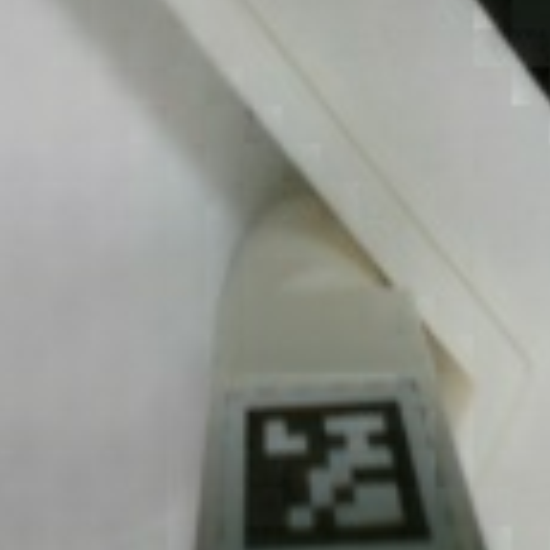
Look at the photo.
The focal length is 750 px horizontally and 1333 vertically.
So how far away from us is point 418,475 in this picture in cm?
7.8
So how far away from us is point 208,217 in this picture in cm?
14.3
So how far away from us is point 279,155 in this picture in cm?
14.2
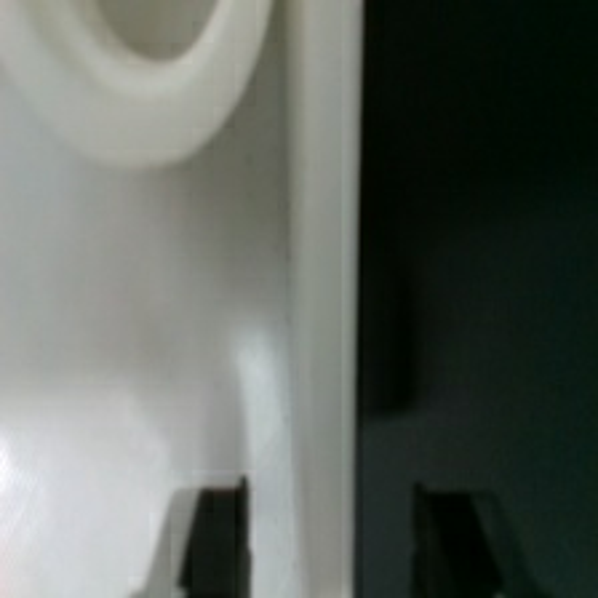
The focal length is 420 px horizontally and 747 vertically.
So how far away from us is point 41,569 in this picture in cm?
8.8
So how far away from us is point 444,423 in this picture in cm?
9.7
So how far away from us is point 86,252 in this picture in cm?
7.7
